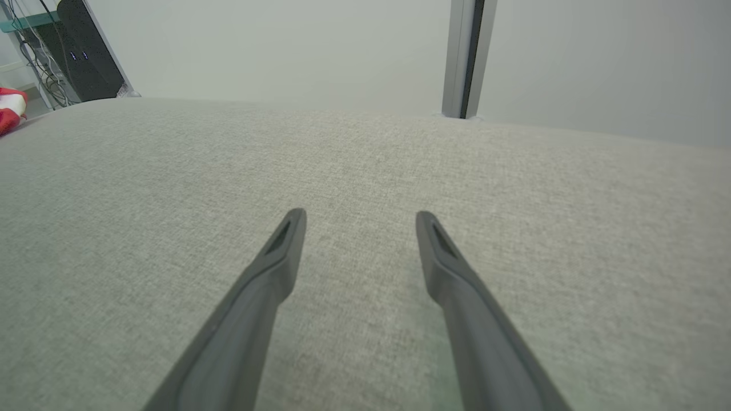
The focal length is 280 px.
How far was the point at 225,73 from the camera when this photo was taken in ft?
2.229

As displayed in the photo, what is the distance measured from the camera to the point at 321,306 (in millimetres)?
106

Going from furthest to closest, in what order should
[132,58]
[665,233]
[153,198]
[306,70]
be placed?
1. [132,58]
2. [306,70]
3. [153,198]
4. [665,233]

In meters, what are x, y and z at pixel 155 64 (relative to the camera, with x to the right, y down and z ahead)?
(-0.584, -0.386, 0.757)

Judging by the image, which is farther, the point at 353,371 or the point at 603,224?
the point at 603,224

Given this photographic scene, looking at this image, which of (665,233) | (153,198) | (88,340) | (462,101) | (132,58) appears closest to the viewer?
(88,340)

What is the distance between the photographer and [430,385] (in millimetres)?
83

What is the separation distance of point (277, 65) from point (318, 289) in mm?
624

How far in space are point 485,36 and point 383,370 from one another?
502mm

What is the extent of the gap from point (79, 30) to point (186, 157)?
1.660 metres

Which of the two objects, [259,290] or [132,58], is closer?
[259,290]

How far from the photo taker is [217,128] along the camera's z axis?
0.846ft

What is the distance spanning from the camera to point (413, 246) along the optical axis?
125 millimetres

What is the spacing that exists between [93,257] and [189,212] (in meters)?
0.048

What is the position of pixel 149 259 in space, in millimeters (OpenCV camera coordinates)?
(-103, 27, 130)

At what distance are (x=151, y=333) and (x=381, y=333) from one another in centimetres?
8.7

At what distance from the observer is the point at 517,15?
39.9 cm

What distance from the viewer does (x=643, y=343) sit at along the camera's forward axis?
0.087 metres

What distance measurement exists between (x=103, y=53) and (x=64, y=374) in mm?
1726

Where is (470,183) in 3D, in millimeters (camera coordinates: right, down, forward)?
(61, -11, 160)

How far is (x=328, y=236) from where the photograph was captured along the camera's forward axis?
13.3 cm

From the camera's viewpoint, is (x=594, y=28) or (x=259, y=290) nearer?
(x=259, y=290)

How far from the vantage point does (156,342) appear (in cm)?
9.9
